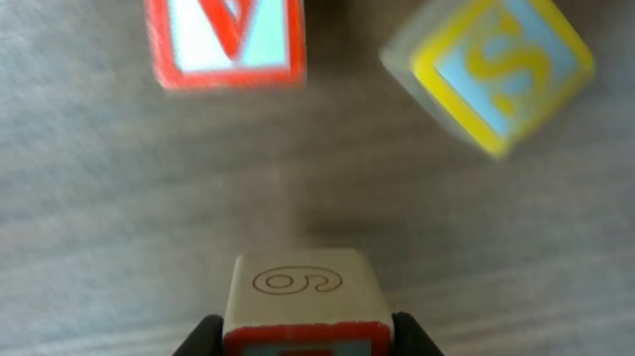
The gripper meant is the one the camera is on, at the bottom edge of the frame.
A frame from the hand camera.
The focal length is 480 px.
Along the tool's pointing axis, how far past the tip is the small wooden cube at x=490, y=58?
0.029 metres forward.

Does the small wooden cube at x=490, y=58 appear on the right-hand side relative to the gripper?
Yes

